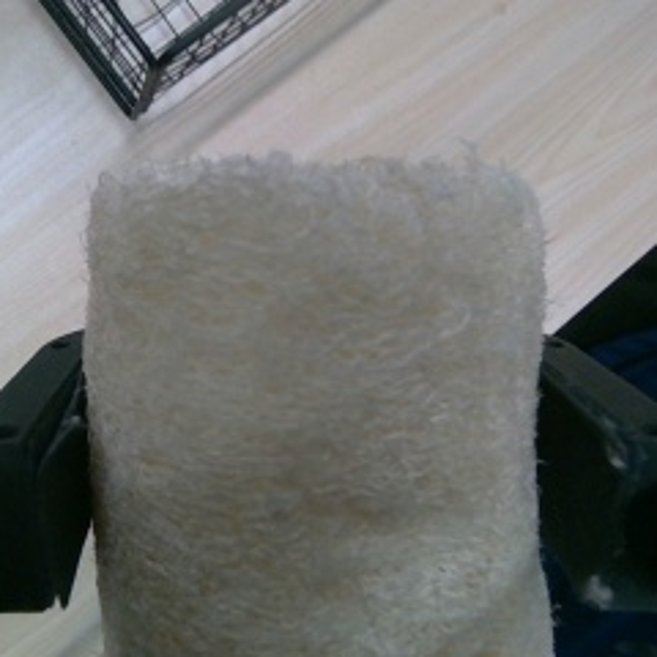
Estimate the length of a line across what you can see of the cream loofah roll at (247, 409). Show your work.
Actual size ≈ 5.3 cm
Edge pixels: (92, 413), (536, 403)
Size in pixels = √((536 − 92)² + (413 − 403)²) = 444 px
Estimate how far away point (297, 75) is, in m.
0.258
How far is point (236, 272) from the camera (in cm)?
6.2
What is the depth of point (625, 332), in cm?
39.5
